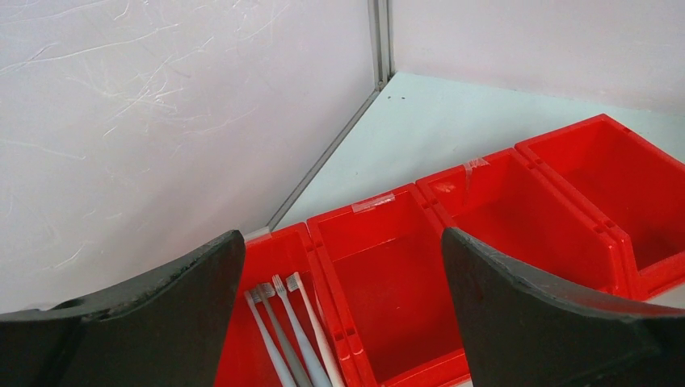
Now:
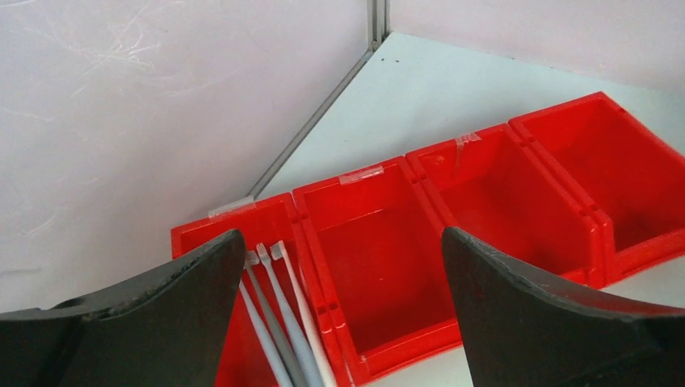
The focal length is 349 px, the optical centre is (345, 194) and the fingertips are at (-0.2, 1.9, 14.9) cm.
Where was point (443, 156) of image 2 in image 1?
[453, 183]
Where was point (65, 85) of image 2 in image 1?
[98, 127]
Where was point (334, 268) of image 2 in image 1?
[350, 296]
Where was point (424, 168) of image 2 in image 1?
[434, 193]
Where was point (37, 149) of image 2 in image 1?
[69, 185]
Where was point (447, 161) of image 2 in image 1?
[458, 188]
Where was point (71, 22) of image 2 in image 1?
[107, 71]
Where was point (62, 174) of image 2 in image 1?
[90, 209]
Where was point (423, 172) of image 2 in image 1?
[434, 197]
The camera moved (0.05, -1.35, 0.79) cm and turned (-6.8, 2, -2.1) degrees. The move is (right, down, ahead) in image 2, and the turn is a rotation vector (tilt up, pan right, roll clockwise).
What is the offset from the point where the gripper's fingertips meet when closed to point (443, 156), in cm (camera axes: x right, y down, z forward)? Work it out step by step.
Match in image 1: (453, 183)
Lens distortion: small, but there's too little parallax to triangulate reliably
Depth by eye ≈ 37.0 cm
Right of the camera = (x − centre x) × depth ÷ focal length = (443 − 345) × 37.0 ÷ 349 = 10.4 cm
Down from the camera = (y − centre y) × depth ÷ focal length = (156 − 194) × 37.0 ÷ 349 = -4.0 cm
From the fingertips = (right, down, depth) − fingertips = (10.4, -4.0, 37.0) − (-0.2, 1.9, 14.9) = (10.6, -5.9, 22.1) cm
If I closed now, would that point be between the fingertips? no
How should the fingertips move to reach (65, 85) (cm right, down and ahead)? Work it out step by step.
Match in image 1: (98, 127)
Lens distortion: small
With the camera's turn undone = (98, 127) rotated by (6.8, -2, 2.1) degrees = (74, 71)
Disparity in y = 71 − 85 = -14 px
Pixels from centre = 71 − 194 = -123 px
Depth = (focal length × move down − pixels from centre × move ahead) ÷ disparity = (349 × (-1.35) − (-123) × 0.79) ÷ (-14) = (-471.15 − (-97.17)) ÷ (-14) = -373.98 ÷ (-14) = 26.7 cm
Right of the camera ≈ -21.7 cm
Down from the camera ≈ -8.4 cm
From the fingertips = (right, down, depth) − fingertips = (-21.7, -8.4, 26.7) − (-0.2, 1.9, 14.9) = (-21.5, -10.3, 11.8) cm
If I closed now, would that point be between the fingertips? no
